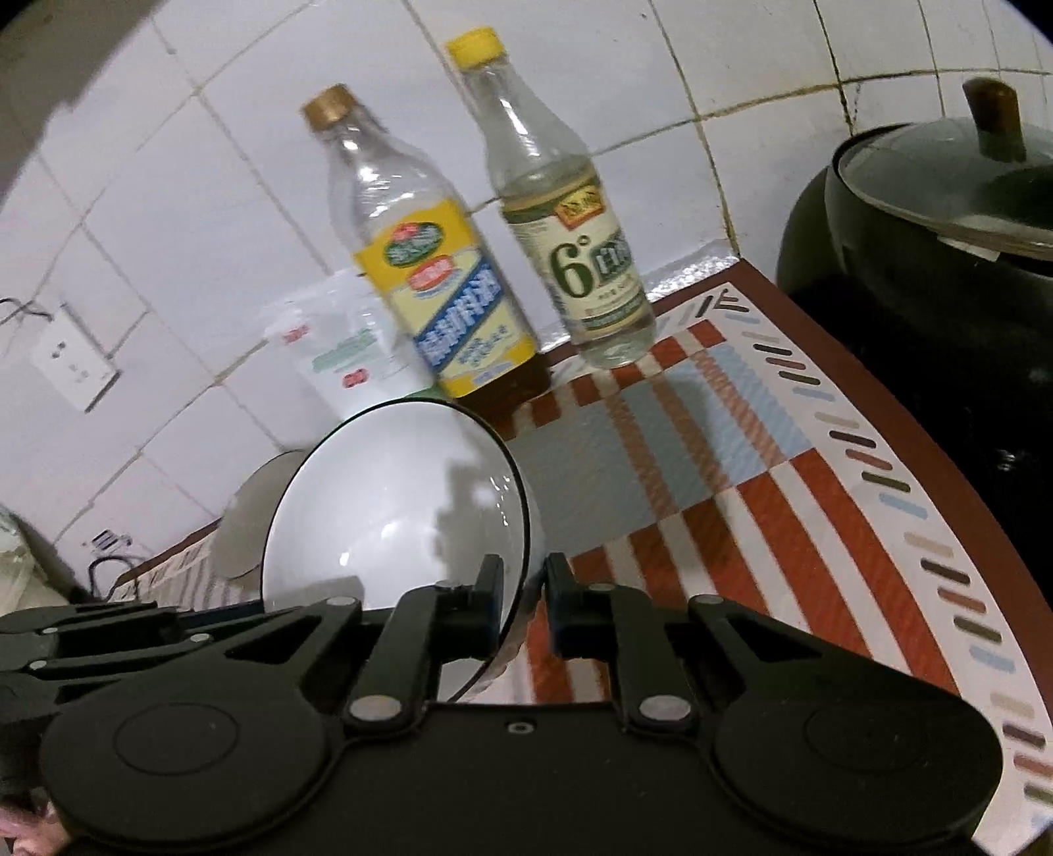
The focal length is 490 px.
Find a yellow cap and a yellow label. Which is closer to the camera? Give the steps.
Yellow cap: pixel (334, 102), depth ≈ 22.0 cm
Yellow label: pixel (426, 263), depth ≈ 28.3 cm
Compare the depths: 22.0 < 28.3
Answer: yellow cap
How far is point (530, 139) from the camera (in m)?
0.246
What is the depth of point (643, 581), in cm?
23.4
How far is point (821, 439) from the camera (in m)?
0.234
